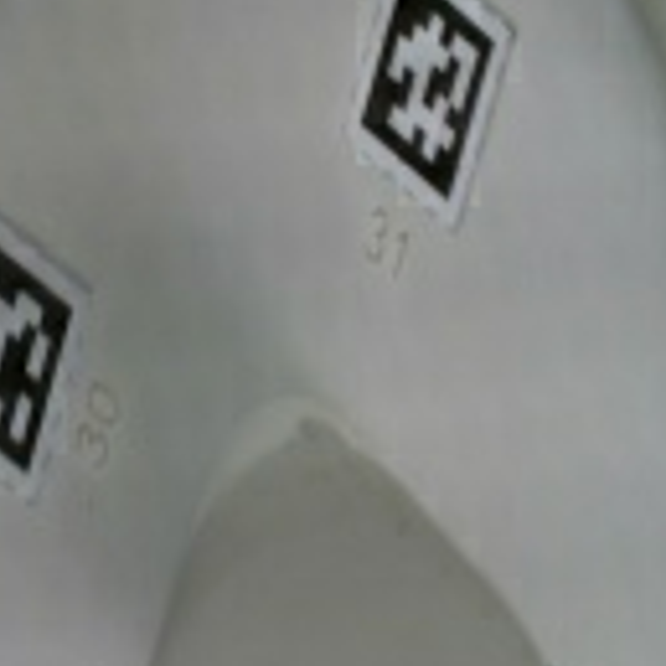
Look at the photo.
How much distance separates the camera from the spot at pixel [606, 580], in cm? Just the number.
17.1
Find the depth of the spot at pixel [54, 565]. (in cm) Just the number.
15.8
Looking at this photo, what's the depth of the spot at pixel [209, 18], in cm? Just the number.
16.1
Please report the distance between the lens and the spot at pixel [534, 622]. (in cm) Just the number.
17.0
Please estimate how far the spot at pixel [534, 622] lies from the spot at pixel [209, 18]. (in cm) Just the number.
9.5
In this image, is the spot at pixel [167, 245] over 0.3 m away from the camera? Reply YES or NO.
NO
